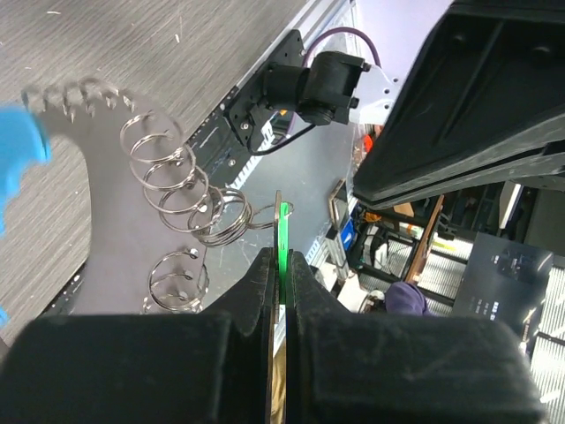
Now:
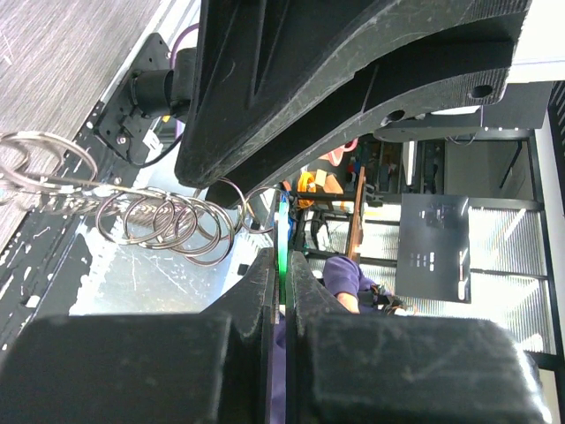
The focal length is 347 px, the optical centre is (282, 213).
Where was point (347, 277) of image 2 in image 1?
[411, 306]
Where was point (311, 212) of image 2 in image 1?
[375, 227]
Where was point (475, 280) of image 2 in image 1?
[539, 345]
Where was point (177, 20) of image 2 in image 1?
[316, 20]
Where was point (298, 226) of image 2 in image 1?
[359, 238]
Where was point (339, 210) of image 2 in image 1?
[405, 233]
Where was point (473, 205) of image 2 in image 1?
[556, 263]
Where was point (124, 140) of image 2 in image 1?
[247, 126]
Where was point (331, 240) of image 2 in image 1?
[390, 261]
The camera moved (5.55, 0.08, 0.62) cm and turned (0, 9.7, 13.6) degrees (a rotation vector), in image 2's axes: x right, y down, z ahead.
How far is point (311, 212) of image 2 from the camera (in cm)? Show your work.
Match in image 1: (375, 227)
Lens distortion: small
Corrected for the turn = (375, 227) rotated by (0, -9.7, -13.6) degrees = (315, 212)
Parallax in x = 315 - 311 = 4 px, too small to triangulate
Estimated depth ≈ 379.8 cm
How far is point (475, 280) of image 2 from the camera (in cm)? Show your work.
Match in image 1: (539, 345)
Lens distortion: small
Corrected for the turn = (539, 345) rotated by (0, -9.7, -13.6) degrees = (478, 280)
Parallax in x = 478 - 475 = 3 px, too small to triangulate
Estimated depth ≈ 339.8 cm
